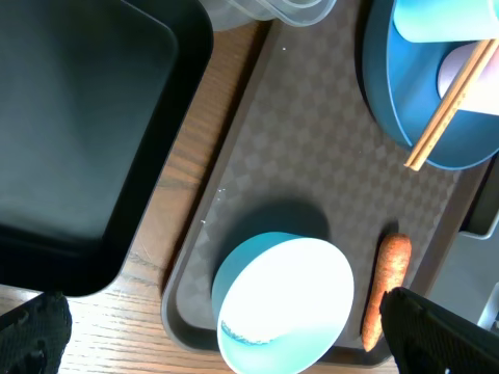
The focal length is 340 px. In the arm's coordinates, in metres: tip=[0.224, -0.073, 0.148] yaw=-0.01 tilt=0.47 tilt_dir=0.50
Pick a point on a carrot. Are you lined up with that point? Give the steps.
Carrot: at (397, 245)
Where the gripper would land: (135, 195)
Error right in the picture ≈ 0.244 m
Error up in the picture ≈ -0.073 m
Picture right, in the arm's axes = (cos(yaw), sin(yaw)) = (cos(-0.01), sin(-0.01)) = (1.000, -0.010)
Picture up, in the arm's axes = (-sin(yaw), cos(yaw)) = (0.010, 1.000)
Move = error right × picture right + error up × picture up = 0.244 × (1.000, -0.010) + (-0.073) × (0.010, 1.000) = (0.243, -0.075) m
Target = tip + move = (0.224, -0.073) + (0.243, -0.075) = (0.467, -0.148) m
Distance to move = √(0.243² + (-0.075)²) = 0.254 m
Lined up (within 0.02 m)? 0.254 ≥ 0.02, so no
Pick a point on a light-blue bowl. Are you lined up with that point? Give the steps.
Light-blue bowl: at (401, 62)
Where the gripper would land: (135, 195)
Error right in the picture ≈ 0.241 m
Error up in the picture ≈ 0.096 m
Picture right, in the arm's axes = (cos(yaw), sin(yaw)) = (cos(-0.01), sin(-0.01)) = (1.000, -0.010)
Picture up, in the arm's axes = (-sin(yaw), cos(yaw)) = (0.010, 1.000)
Move = error right × picture right + error up × picture up = 0.241 × (1.000, -0.010) + 0.096 × (0.010, 1.000) = (0.242, 0.094) m
Target = tip + move = (0.224, -0.073) + (0.242, 0.094) = (0.466, 0.021) m
Distance to move = √(0.242² + 0.094²) = 0.260 m
Lined up (within 0.02 m)? 0.260 ≥ 0.02, so no
